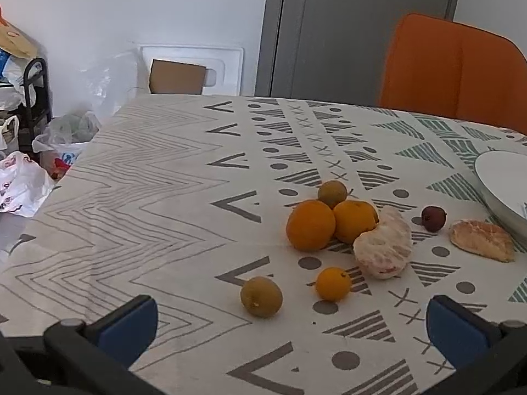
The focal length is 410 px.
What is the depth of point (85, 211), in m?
0.325
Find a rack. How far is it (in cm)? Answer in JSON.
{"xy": [29, 95], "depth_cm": 143.5}
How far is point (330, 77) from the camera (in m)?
1.810
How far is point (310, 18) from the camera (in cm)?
165.7
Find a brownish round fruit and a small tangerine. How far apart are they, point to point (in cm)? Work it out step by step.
Brownish round fruit: at (261, 298), depth ≈ 25.7 cm
Small tangerine: at (332, 284), depth ≈ 28.0 cm
Offset across the image ≈ 4.8 cm
Depth offset = 28.0 − 25.7 = 2.3 cm
Total distance = √(offset across the image² + depth offset²) = √(4.8² + 2.3²) = 5.3 cm
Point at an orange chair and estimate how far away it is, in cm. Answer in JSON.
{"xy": [460, 77], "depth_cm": 92.5}
